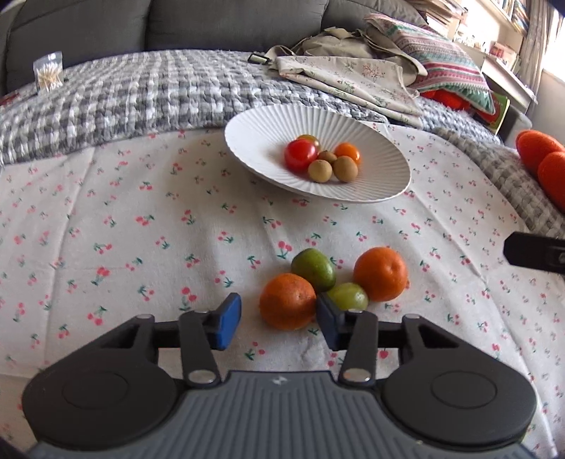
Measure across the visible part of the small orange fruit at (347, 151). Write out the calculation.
Physical size ≈ 3.2 cm
Endpoints: (336, 146), (361, 157)
Size in the image = √((361 - 336)² + (157 - 146)²) = 27 px
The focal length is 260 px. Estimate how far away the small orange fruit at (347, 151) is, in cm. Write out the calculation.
Distance = focal length × physical size / size in the image = 260 × 3.2 / 27 = 30.8 cm
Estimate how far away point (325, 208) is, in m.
0.26
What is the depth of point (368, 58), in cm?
54.4
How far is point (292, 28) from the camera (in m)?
0.65
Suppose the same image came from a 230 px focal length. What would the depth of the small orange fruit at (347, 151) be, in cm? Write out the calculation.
Distance = focal length × physical size / size in the image = 230 × 3.2 / 27 = 27.3 cm
